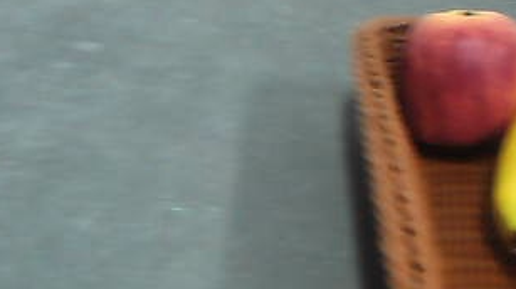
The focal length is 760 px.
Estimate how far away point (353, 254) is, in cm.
34.7
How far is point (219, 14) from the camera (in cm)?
59.9
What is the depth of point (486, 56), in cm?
37.3
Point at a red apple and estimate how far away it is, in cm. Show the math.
Pixel: (464, 84)
Endpoints: (466, 10), (466, 145)
Size in pixels = 145 - 10 = 135 px
True size ≈ 6.8 cm
Distance from the camera = focal length * true size / size in pixels = 760 * 6.8 / 135 = 38.3 cm
